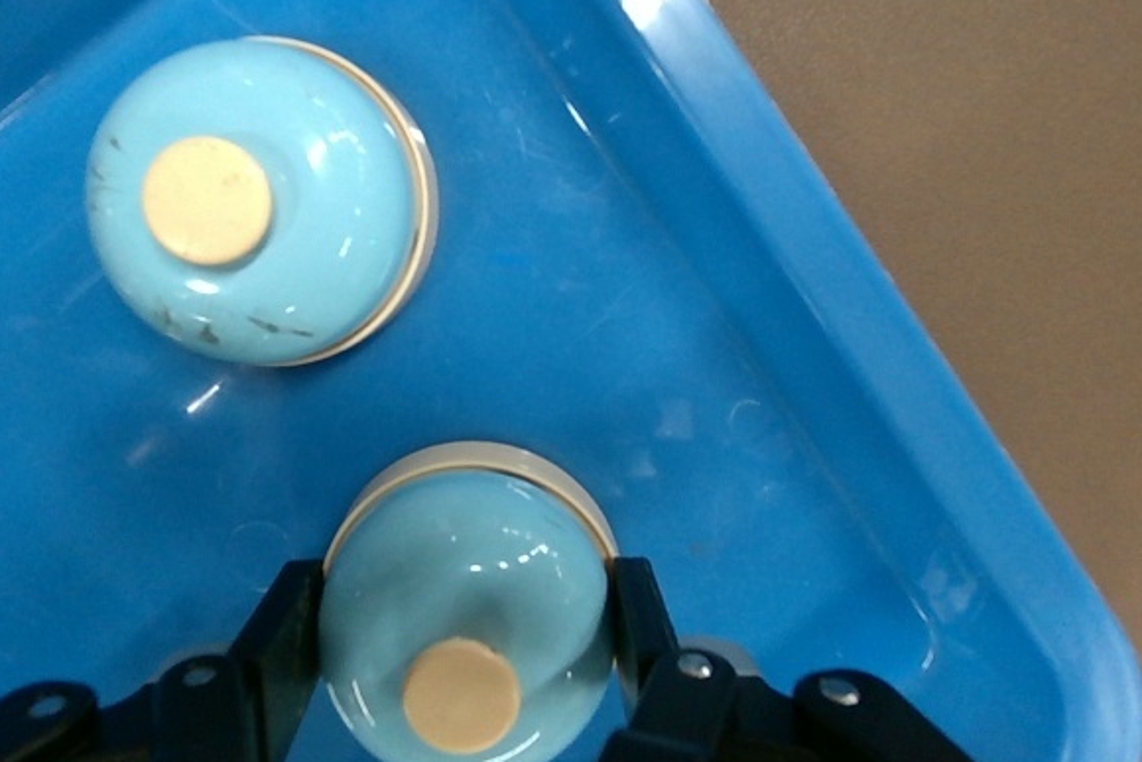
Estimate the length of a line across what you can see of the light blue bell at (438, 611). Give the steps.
Physical size ~ 5.0 cm
Edges: (319, 609), (605, 615)
Size in the image = sqrt((605 - 319)**2 + (615 - 609)**2) = 286 px
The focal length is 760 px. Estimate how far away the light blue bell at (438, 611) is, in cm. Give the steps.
Distance from the camera = focal length * physical size / size in the image = 760 * 5.0 / 286 = 13.3 cm
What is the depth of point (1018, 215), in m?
0.160
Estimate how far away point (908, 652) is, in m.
0.164
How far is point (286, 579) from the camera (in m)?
0.146
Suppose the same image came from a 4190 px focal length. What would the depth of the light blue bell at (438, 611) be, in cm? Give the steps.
Distance from the camera = focal length * physical size / size in the image = 4190 * 5.0 / 286 = 73.3 cm
